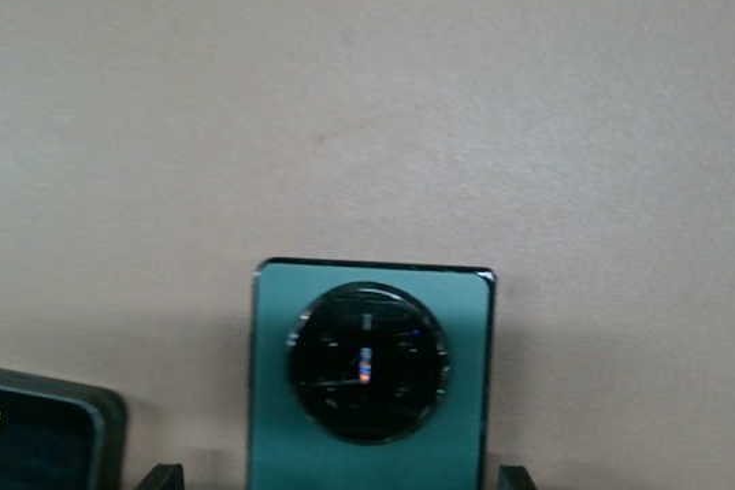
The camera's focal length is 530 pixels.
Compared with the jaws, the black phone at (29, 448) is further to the left in the image.
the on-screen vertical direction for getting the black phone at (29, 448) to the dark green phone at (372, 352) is up
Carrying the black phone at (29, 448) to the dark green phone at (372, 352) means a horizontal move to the right in the frame.
